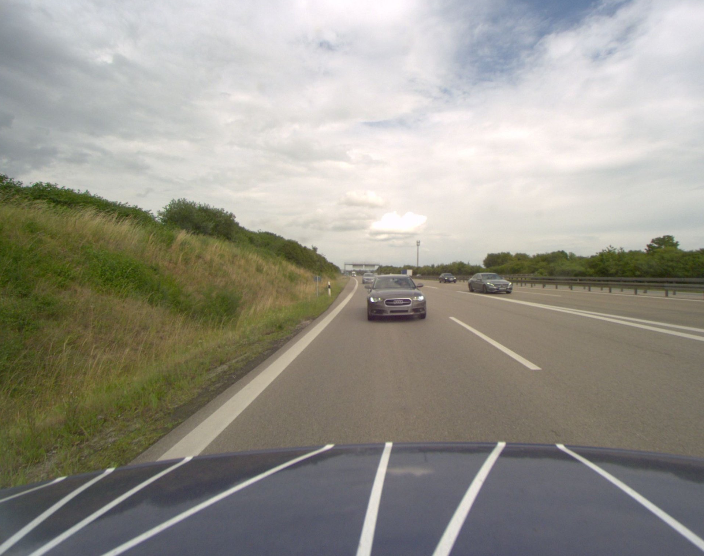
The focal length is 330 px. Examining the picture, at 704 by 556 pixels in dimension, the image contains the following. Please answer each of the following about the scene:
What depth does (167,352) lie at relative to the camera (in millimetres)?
8723

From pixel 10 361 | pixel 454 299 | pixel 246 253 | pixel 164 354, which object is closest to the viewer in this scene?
pixel 10 361

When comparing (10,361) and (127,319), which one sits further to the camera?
(127,319)

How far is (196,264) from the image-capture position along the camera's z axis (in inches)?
731

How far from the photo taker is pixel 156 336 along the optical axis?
32.8 feet

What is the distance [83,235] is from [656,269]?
5118cm

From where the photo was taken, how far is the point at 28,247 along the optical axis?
10.1 metres

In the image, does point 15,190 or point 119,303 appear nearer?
point 119,303

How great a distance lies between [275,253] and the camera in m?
44.0

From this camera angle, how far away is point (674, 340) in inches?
259

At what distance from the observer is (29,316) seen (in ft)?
25.7

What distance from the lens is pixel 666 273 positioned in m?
34.4

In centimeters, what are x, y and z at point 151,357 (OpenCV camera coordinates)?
(-463, 186, 844)

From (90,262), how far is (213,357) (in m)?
7.32

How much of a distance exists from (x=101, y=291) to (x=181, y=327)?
2286 mm

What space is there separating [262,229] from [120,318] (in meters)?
55.5

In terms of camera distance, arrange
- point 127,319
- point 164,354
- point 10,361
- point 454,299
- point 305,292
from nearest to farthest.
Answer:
point 10,361, point 164,354, point 127,319, point 454,299, point 305,292

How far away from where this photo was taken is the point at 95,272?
36.4 ft

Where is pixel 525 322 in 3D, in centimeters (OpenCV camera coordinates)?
(552, 140, 996)

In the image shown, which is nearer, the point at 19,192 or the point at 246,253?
the point at 19,192

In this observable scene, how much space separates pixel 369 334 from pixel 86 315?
715 cm

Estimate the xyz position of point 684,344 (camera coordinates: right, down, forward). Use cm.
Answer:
(698, 139, 622)

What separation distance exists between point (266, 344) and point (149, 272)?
324 inches
